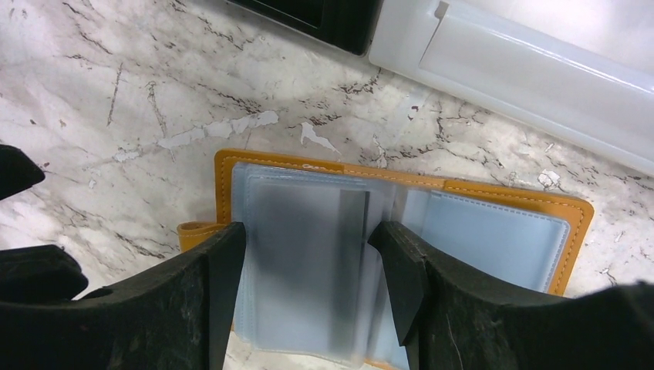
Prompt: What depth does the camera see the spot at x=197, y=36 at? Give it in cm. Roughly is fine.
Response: 14 centimeters, roughly.

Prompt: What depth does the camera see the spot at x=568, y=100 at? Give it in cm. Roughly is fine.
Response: 9 centimeters, roughly.

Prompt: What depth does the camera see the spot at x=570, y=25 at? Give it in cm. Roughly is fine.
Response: 12 centimeters, roughly.

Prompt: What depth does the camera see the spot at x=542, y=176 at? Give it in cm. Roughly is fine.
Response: 13 centimeters, roughly.

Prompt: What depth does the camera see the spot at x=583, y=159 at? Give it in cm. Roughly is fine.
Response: 13 centimeters, roughly.

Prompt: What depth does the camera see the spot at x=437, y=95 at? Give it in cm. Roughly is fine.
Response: 13 centimeters, roughly.

